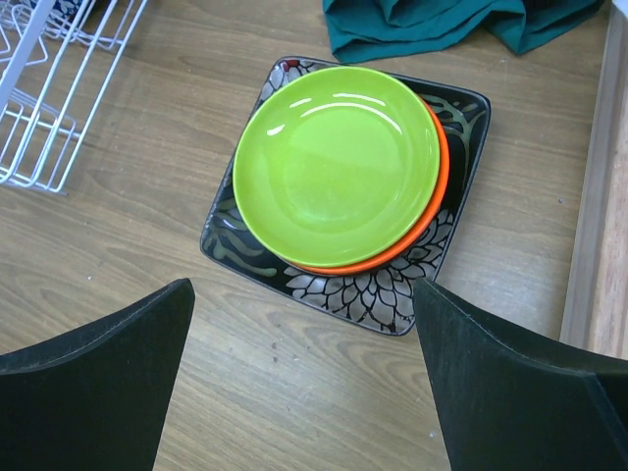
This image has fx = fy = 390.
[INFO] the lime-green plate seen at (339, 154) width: 14.9 centimetres
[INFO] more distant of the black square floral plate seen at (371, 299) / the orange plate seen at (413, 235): the black square floral plate
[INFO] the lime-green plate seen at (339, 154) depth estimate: 28.5 centimetres
